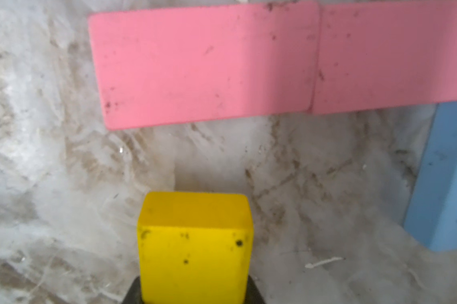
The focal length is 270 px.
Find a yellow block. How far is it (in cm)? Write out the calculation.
Position in the image: (194, 228)
Opposite edges: (141, 280), (246, 283)
Size in pixels = √((246 − 141)² + (283 − 280)²) = 105 px
True size ≈ 3.0 cm
Distance from the camera = focal length × true size / size in pixels = 270 × 3.0 / 105 = 7.7 cm
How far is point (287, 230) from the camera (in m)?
0.114
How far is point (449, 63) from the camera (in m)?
0.082
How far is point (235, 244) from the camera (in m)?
0.072
